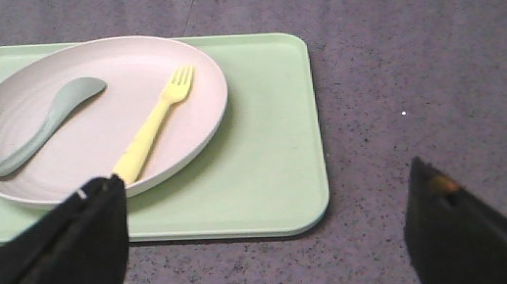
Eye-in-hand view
The approach depth from the fingertips to the green tray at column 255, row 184 is about 23 cm.
